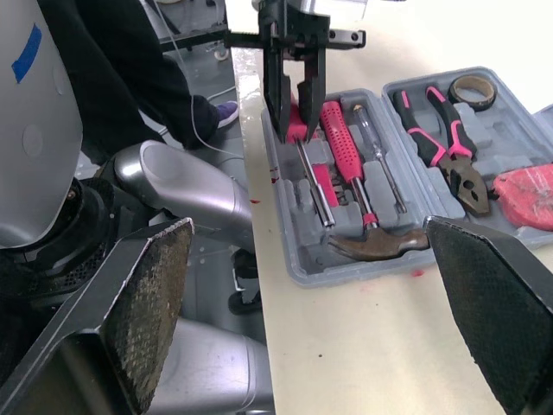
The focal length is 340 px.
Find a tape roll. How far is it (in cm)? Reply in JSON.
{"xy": [473, 86], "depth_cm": 34.3}
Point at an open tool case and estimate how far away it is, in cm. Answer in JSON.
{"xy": [298, 251], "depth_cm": 26.3}
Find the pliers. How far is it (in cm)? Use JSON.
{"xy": [467, 183], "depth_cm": 28.0}
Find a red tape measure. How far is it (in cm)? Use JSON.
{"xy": [528, 185], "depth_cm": 26.6}
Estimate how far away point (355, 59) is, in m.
0.404
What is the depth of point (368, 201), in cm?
27.8
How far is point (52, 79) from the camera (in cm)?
22.1
